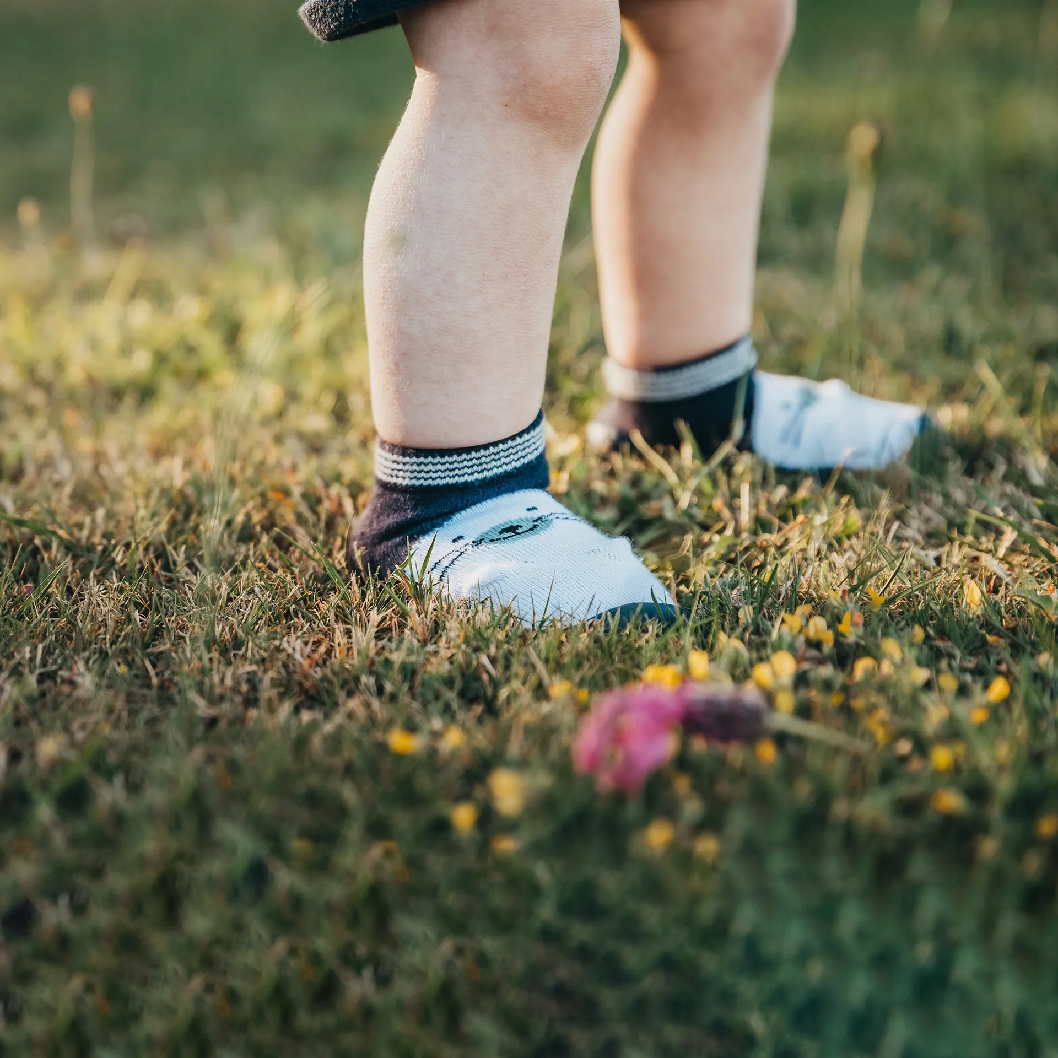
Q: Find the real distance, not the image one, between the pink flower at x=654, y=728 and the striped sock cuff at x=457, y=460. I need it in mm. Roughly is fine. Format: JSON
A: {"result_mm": 149}
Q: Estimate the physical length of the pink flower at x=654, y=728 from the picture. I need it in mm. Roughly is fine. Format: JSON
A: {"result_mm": 56}
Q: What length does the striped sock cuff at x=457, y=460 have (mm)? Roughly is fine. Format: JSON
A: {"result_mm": 60}
